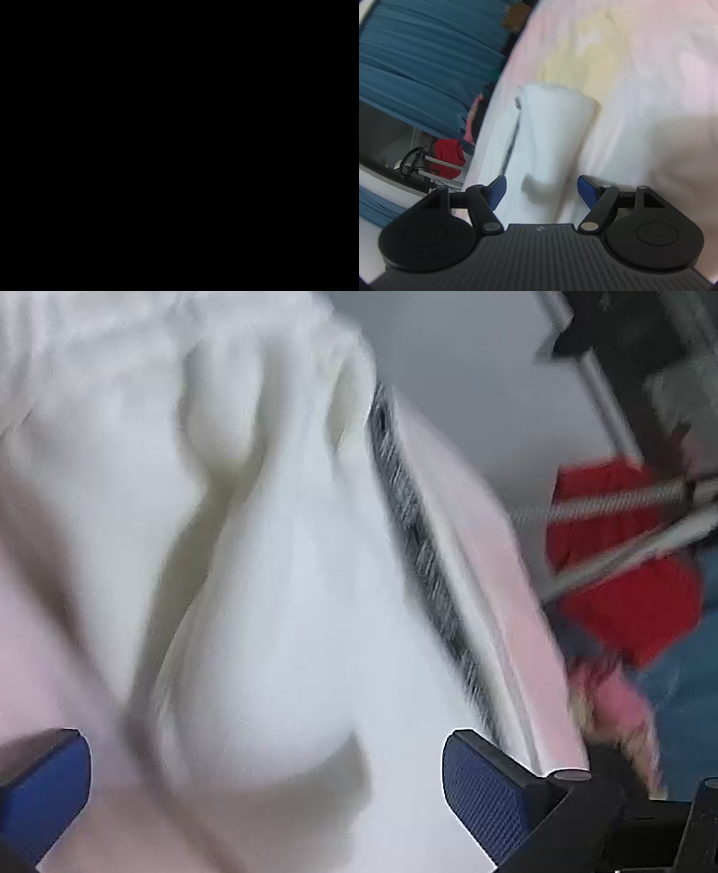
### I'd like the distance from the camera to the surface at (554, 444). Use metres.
1.7 metres

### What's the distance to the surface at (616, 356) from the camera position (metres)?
1.6 metres

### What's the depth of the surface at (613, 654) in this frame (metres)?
1.5 metres

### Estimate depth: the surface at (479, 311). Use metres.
1.7 metres

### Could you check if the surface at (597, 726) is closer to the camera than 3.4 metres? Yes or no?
Yes

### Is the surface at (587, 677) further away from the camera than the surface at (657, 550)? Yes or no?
Yes

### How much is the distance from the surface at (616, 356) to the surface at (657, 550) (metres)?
0.7 metres

